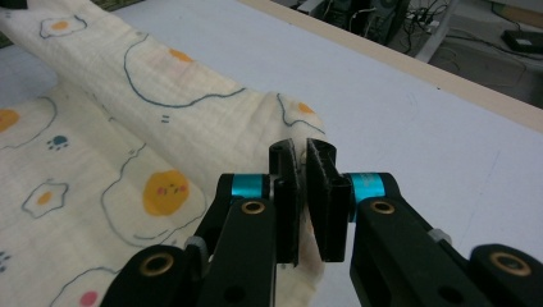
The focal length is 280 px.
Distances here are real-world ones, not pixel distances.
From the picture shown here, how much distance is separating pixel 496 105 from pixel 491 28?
2.045 m

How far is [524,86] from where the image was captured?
1.378 m

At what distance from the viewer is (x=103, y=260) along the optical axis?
16.6 cm

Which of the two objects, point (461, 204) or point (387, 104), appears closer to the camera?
point (461, 204)

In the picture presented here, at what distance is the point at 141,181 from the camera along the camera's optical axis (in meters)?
0.203

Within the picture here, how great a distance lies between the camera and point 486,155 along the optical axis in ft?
0.743

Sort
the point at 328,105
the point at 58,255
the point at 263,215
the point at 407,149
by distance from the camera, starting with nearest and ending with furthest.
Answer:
the point at 263,215
the point at 58,255
the point at 407,149
the point at 328,105

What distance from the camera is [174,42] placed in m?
0.330

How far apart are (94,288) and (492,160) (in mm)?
295

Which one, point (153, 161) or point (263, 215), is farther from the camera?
point (153, 161)

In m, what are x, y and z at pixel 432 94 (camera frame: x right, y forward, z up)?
(0.161, 0.278, 0.059)

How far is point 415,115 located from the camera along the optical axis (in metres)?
0.255

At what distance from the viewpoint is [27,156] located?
0.706 feet

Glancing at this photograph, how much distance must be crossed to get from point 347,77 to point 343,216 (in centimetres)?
24.1

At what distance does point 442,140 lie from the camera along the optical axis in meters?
0.236

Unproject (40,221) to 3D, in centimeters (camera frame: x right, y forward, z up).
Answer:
(-15.1, 18.0, -4.5)

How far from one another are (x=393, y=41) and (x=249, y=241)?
1.882m

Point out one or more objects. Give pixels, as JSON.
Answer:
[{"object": "cloth", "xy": [160, 96]}]
